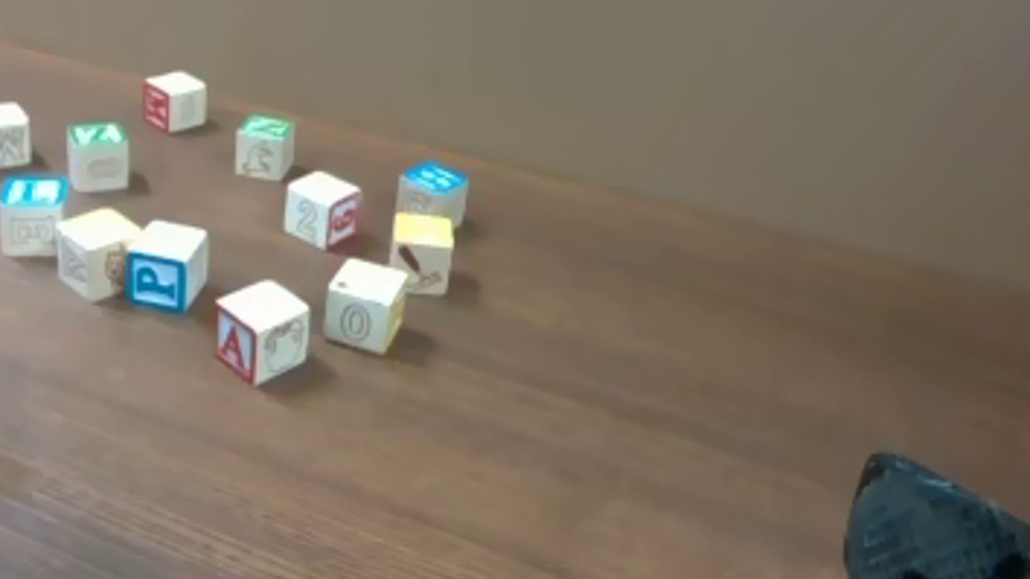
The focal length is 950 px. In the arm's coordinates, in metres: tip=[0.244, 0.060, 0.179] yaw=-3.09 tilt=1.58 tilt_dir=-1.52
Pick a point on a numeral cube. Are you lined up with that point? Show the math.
Numeral cube: at (260, 312)
Spot straight below the gripper: below the picture
Error right in the picture ≈ -0.039 m
Error up in the picture ≈ 0.266 m
Picture right, in the arm's axes = (cos(yaw), sin(yaw)) = (cos(-3.09), sin(-3.09)) = (-0.999, -0.052)
Picture up, in the arm's axes = (-sin(yaw), cos(yaw)) = (0.052, -0.999)
Move = error right * picture right + error up * picture up = -0.039 * (-0.999, -0.052) + 0.266 * (0.052, -0.999) = (0.053, -0.264) m
Goal = tip + move = (0.244, 0.060) + (0.053, -0.264) = (0.297, -0.204) m
Distance to move = sqrt(0.053^2 + (-0.264)^2) = 0.269 m
Lined up (within 0.02 m)? 0.269 >= 0.02, so no
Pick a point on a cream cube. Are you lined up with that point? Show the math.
Cream cube: at (362, 324)
Spot straight below the gripper: below the picture
Error right in the picture ≈ 0.005 m
Error up in the picture ≈ 0.287 m
Picture right, in the arm's axes = (cos(yaw), sin(yaw)) = (cos(-3.09), sin(-3.09)) = (-0.999, -0.052)
Picture up, in the arm's axes = (-sin(yaw), cos(yaw)) = (0.052, -0.999)
Move = error right * picture right + error up * picture up = 0.005 * (-0.999, -0.052) + 0.287 * (0.052, -0.999) = (0.010, -0.287) m
Goal = tip + move = (0.244, 0.060) + (0.010, -0.287) = (0.254, -0.227) m
Distance to move = sqrt(0.010^2 + (-0.287)^2) = 0.287 m
Lined up (within 0.02 m)? 0.287 >= 0.02, so no
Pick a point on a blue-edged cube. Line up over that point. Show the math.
Blue-edged cube: at (33, 199)
Spot straight below the gripper: below the picture
Error right in the picture ≈ -0.163 m
Error up in the picture ≈ 0.344 m
Picture right, in the arm's axes = (cos(yaw), sin(yaw)) = (cos(-3.09), sin(-3.09)) = (-0.999, -0.052)
Picture up, in the arm's axes = (-sin(yaw), cos(yaw)) = (0.052, -0.999)
Move = error right * picture right + error up * picture up = -0.163 * (-0.999, -0.052) + 0.344 * (0.052, -0.999) = (0.181, -0.335) m
Goal = tip + move = (0.244, 0.060) + (0.181, -0.335) = (0.425, -0.275) m
Distance to move = sqrt(0.181^2 + (-0.335)^2) = 0.381 m
Already lined up (within 0.02 m)? 0.381 >= 0.02, so no
